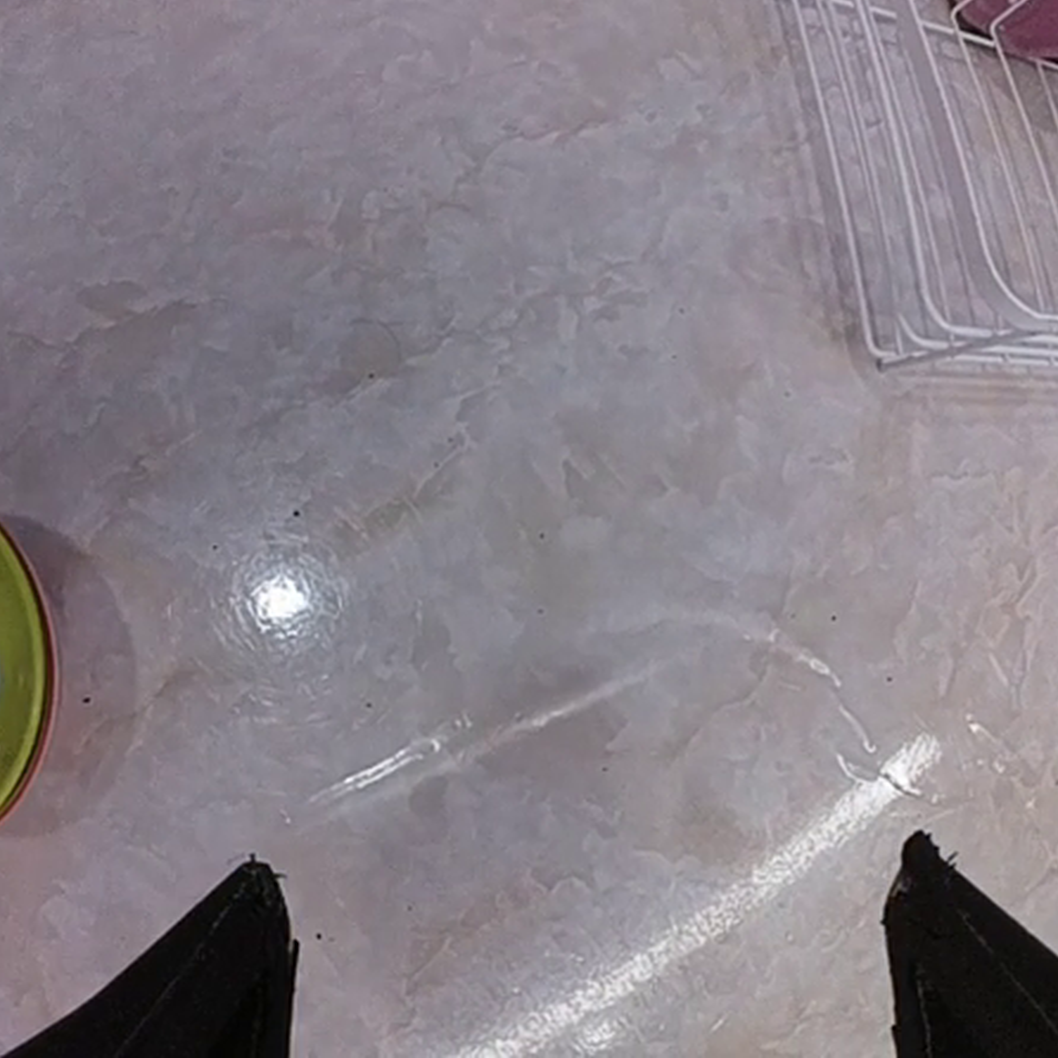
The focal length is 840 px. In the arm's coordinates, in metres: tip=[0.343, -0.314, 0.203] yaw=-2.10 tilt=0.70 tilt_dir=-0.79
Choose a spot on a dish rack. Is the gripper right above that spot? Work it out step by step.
Dish rack: at (1044, 221)
Spot straight below the gripper: (465, 758)
Offset right in the picture ≈ 0.301 m
Offset up in the picture ≈ 0.251 m
Picture right, in the arm's axes = (cos(yaw), sin(yaw)) = (cos(-2.10), sin(-2.10)) = (-0.505, -0.863)
Picture up, in the arm's axes = (-sin(yaw), cos(yaw)) = (0.863, -0.505)
Move = offset right × picture right + offset up × picture up = 0.301 × (-0.505, -0.863) + 0.251 × (0.863, -0.505) = (0.065, -0.387) m
Target = tip + move = (0.343, -0.314) + (0.065, -0.387) = (0.408, -0.701) m
Length of the move = √(0.065² + (-0.387)²) = 0.392 m
Lined up (within 0.02 m)? 0.392 ≥ 0.02, so no
